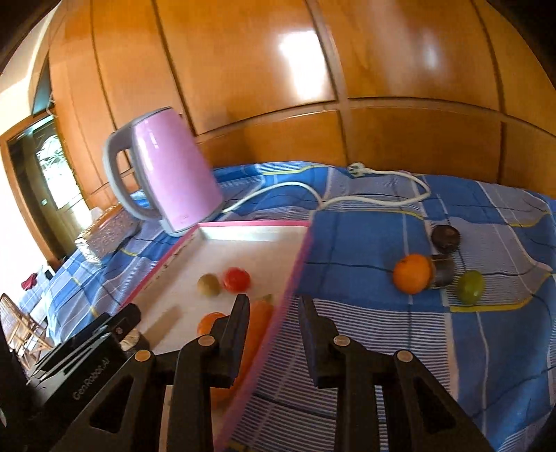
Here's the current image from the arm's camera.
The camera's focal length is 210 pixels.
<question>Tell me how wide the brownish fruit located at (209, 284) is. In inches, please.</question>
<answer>1.0 inches</answer>
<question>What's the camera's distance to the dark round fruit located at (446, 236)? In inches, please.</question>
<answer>7.5 inches</answer>
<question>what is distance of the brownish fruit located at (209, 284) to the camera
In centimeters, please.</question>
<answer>22.4 centimeters</answer>
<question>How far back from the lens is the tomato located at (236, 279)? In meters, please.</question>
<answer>0.220 meters</answer>
